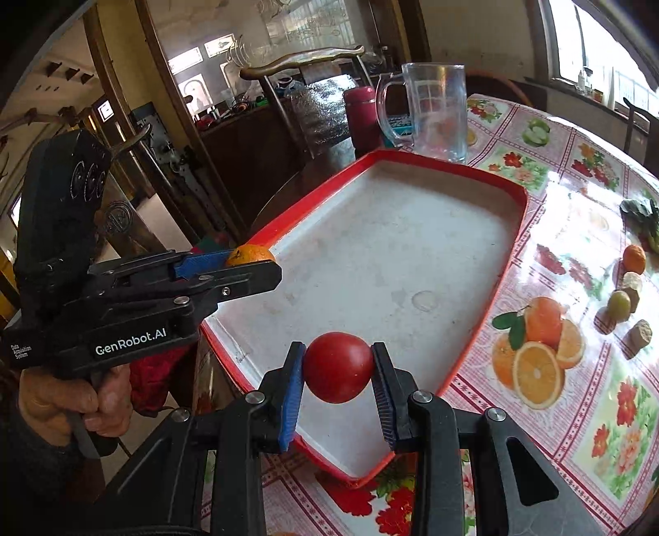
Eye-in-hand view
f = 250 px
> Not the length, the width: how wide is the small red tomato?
Roughly 0.030 meters
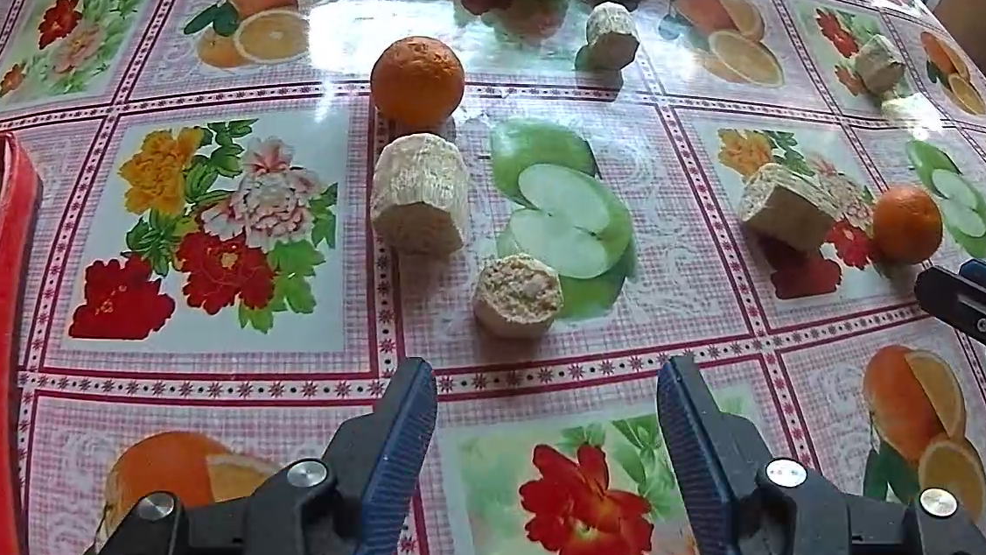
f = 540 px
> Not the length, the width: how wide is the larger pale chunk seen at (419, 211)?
Roughly 0.029 meters
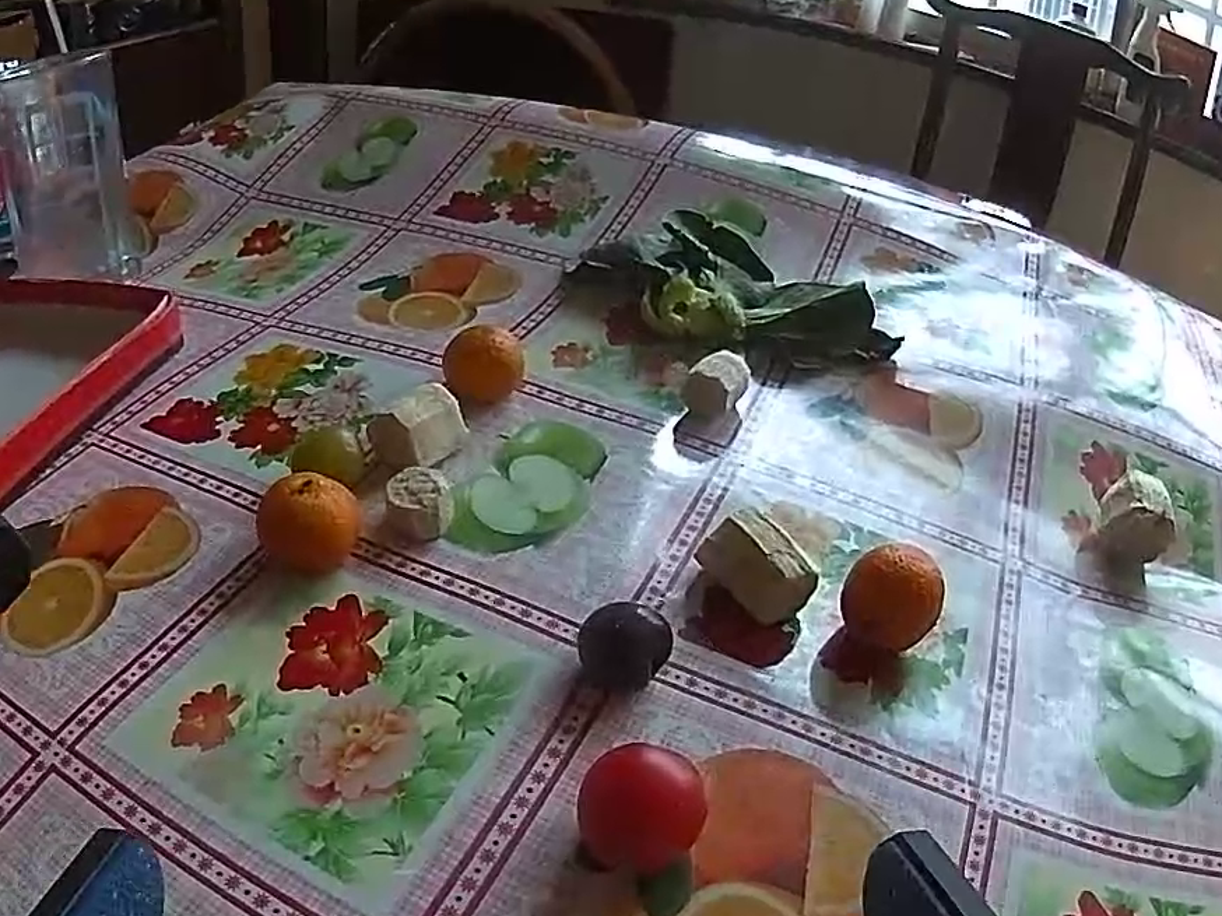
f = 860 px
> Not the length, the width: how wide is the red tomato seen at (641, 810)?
Roughly 0.031 meters
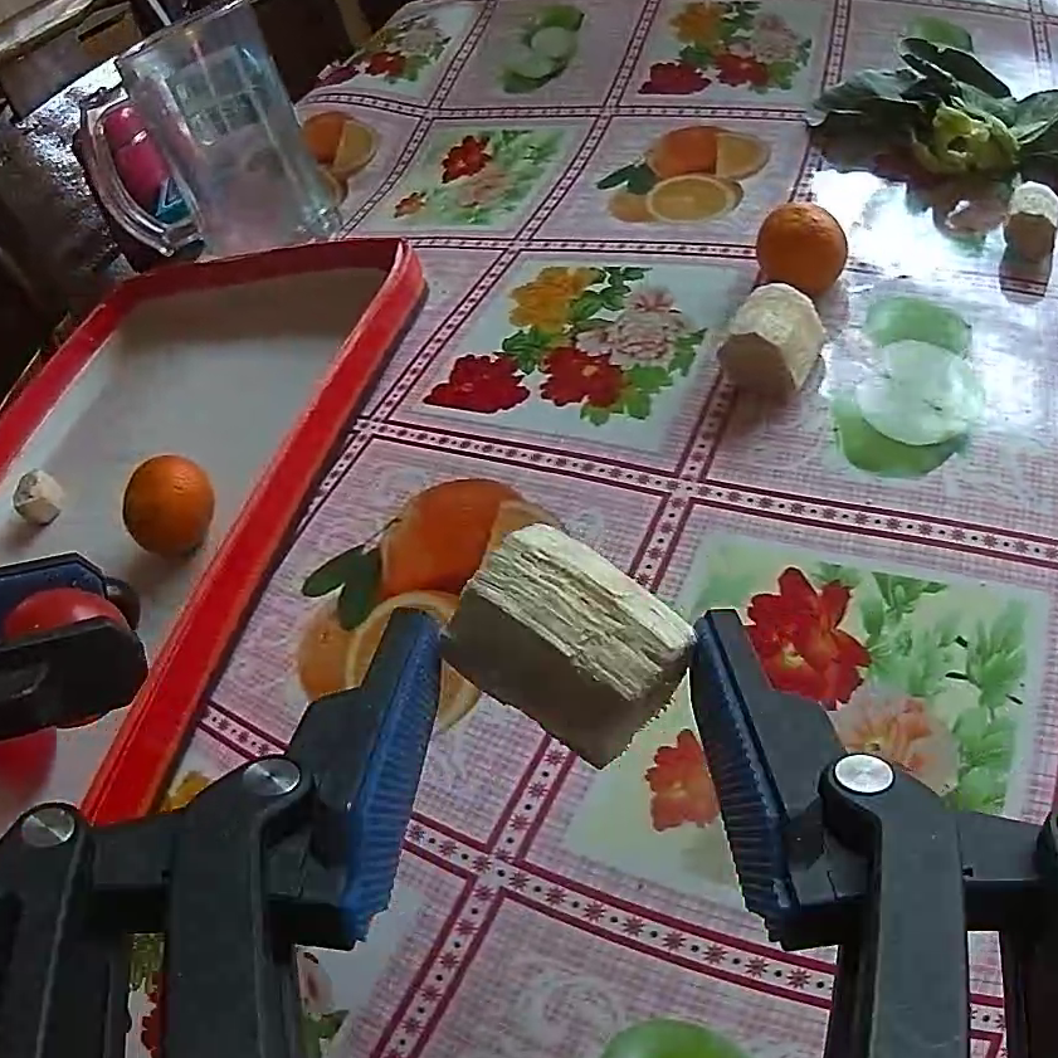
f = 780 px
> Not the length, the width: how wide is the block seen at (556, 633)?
Roughly 0.034 meters
